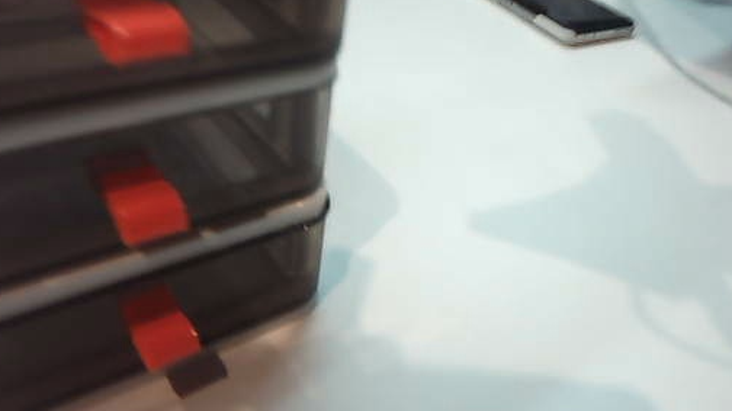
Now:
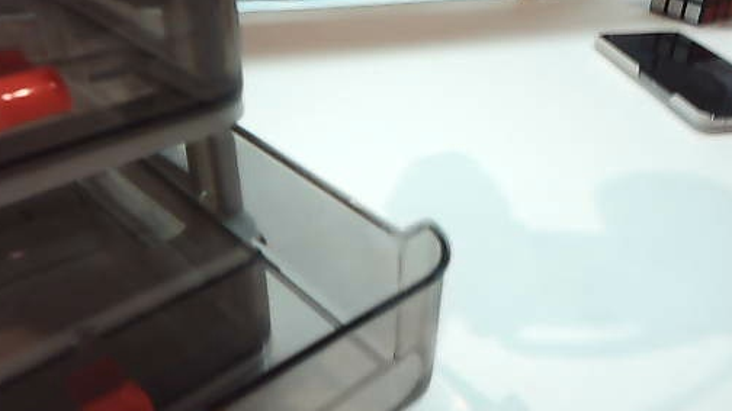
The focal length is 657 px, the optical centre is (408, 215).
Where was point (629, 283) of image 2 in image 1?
[582, 178]
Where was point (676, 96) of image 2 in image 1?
[539, 16]
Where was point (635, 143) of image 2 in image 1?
[524, 60]
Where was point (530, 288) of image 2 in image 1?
[515, 193]
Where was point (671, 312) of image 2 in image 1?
[621, 195]
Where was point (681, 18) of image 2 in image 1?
out of view
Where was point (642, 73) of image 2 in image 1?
out of view
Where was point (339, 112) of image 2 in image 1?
hidden
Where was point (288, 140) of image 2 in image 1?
hidden
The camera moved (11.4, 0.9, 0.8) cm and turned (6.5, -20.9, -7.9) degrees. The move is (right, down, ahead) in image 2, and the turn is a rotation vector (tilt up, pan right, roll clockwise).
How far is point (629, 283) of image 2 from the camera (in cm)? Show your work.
Match in image 1: (582, 178)
Lens distortion: small
Without the rotation = (582, 178) rotated by (-6.5, 20.9, 7.9) degrees = (880, 301)
Shift in x = 880 − 629 = 251 px
Pixels from centre = 880 − 408 = 472 px
Depth = (focal length × move right − pixels from centre × move ahead) ÷ shift = (657 × 11.4 − 472 × 0.8) ÷ 251 = (7489.8 − 377.6) ÷ 251 = 7112.2 ÷ 251 = 28.3 cm
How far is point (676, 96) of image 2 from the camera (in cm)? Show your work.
Match in image 1: (539, 16)
Lens distortion: small
Without the rotation = (539, 16) rotated by (-6.5, 20.9, 7.9) degrees = (839, 110)
Shift in x = 839 − 676 = 163 px
Pixels from centre = 839 − 408 = 431 px
Depth = (focal length × move right − pixels from centre × move ahead) ÷ shift = (657 × 11.4 − 431 × 0.8) ÷ 163 = (7489.8 − 344.8) ÷ 163 = 7145 ÷ 163 = 43.8 cm
